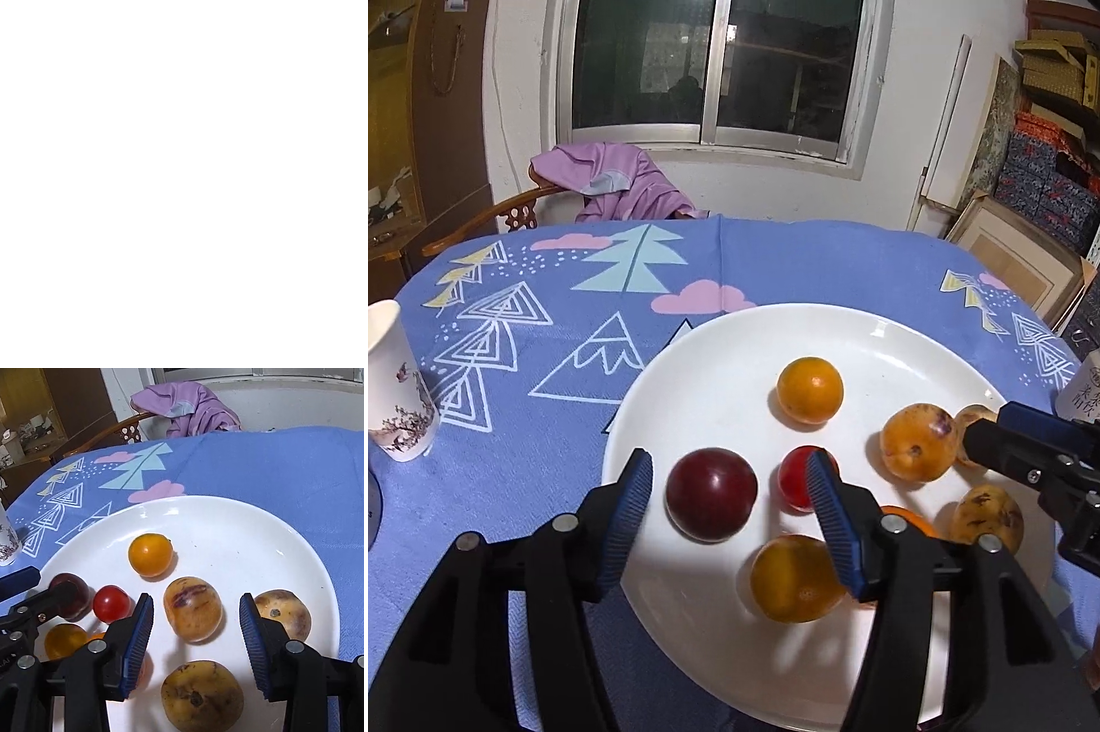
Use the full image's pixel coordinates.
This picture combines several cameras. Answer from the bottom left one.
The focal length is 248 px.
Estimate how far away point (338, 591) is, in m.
0.18
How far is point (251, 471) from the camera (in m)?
0.32
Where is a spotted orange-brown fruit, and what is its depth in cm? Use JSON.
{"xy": [192, 609], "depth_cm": 14.6}
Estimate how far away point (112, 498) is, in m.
0.34
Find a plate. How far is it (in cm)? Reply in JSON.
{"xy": [236, 536], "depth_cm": 22.3}
